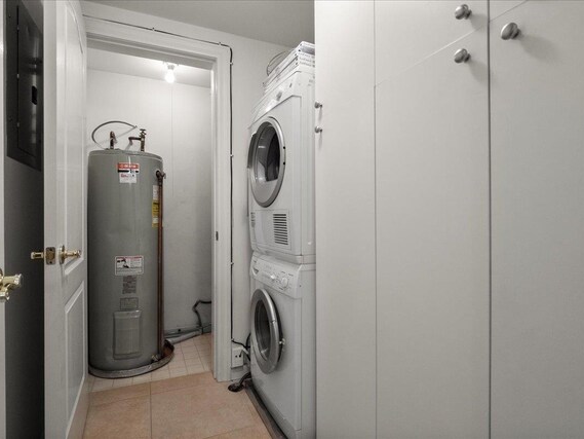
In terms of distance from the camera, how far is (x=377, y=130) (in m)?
0.97

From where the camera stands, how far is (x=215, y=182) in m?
2.04

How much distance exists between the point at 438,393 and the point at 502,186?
546 millimetres

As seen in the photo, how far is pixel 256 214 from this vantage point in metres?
1.79

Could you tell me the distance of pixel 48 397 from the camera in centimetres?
95

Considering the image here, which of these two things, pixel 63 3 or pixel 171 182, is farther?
pixel 171 182

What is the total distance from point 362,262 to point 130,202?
1.80 m

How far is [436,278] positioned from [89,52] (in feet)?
9.76

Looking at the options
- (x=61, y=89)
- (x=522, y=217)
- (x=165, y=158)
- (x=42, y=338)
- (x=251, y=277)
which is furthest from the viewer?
(x=165, y=158)

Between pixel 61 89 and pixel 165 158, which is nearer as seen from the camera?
pixel 61 89

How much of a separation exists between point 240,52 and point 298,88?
39.6 inches

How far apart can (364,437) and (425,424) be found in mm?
327

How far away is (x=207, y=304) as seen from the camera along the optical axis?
9.64 ft

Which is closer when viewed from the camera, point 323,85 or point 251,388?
point 323,85

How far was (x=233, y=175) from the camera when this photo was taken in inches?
80.4

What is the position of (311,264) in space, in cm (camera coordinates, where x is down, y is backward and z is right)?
(21, -138, 9)

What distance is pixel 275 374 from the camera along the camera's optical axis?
1.53 m

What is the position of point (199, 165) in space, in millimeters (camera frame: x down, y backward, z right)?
(-560, -2962, -956)

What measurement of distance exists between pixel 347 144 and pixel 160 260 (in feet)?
6.10

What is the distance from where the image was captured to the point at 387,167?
0.92m

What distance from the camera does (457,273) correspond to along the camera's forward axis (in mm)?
722

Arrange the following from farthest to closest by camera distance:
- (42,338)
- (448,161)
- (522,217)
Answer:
(42,338), (448,161), (522,217)

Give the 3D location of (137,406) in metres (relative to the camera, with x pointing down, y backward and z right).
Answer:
(1.12, -1.71, -0.93)
